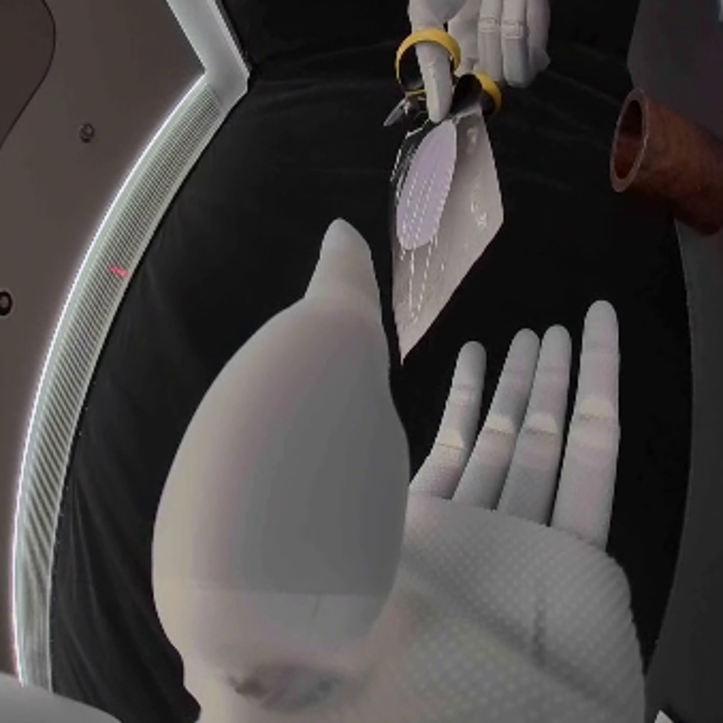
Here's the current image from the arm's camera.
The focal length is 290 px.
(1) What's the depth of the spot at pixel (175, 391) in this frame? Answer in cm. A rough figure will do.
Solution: Measured from the camera, the spot at pixel (175, 391) is 73 centimeters away.
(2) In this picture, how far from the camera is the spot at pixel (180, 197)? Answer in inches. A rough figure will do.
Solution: The range from the camera to the spot at pixel (180, 197) is 38 inches.
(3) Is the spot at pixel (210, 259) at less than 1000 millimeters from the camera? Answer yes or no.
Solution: yes
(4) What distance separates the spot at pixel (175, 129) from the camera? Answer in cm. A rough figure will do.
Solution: From the lens, the spot at pixel (175, 129) is about 88 centimeters away.
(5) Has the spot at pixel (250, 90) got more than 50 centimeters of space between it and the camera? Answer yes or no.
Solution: yes
